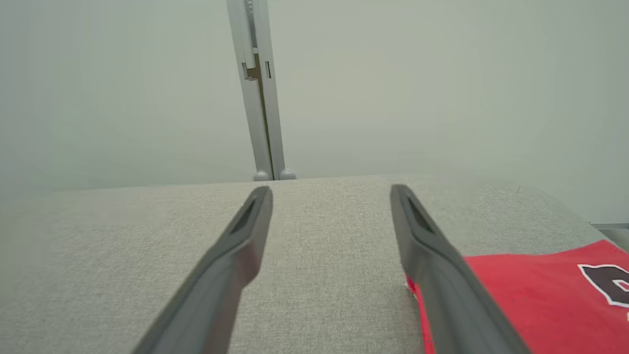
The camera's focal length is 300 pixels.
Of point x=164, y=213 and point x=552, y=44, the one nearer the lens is point x=164, y=213.
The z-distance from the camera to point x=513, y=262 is 24 centimeters.
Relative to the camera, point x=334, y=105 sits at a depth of 67 centimeters.
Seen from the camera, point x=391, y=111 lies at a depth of 67 centimeters.
